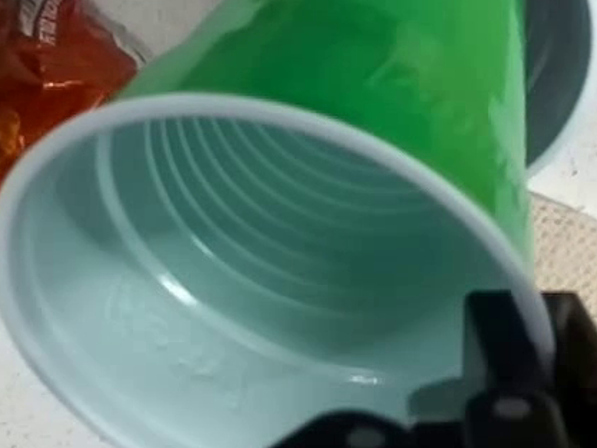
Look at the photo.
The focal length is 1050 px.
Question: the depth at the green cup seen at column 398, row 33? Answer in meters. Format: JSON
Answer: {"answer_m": 0.159}

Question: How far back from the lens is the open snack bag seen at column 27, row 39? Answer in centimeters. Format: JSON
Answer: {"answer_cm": 34.9}

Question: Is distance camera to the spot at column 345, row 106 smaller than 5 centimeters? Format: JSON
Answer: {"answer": false}

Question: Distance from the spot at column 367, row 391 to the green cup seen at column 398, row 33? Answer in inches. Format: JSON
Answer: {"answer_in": 2.7}

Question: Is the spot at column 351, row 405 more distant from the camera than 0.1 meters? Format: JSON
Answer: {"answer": true}

